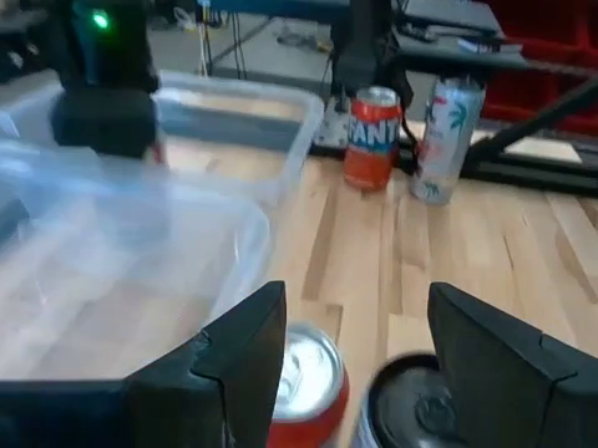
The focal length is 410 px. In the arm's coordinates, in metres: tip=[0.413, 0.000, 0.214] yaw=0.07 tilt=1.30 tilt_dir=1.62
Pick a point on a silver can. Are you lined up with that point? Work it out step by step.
Silver can: pixel (456, 101)
Going straight down, the gripper lands: below the picture
Gap right in the picture ≈ 0.146 m
Gap up in the picture ≈ 0.379 m
Picture right, in the arm's axes = (cos(yaw), sin(yaw)) = (cos(0.07), sin(0.07)) = (0.998, 0.070)
Picture up, in the arm's axes = (-sin(yaw), cos(yaw)) = (-0.070, 0.998)
Move = gap right · picture right + gap up · picture up = 0.146 · (0.998, 0.070) + 0.379 · (-0.070, 0.998) = (0.119, 0.388) m
Target = tip + move = (0.413, 0.000) + (0.119, 0.388) = (0.532, 0.388) m
Length of the move = √(0.119² + 0.388²) = 0.406 m
Lined up (within 0.02 m)? 0.406 ≥ 0.02, so no
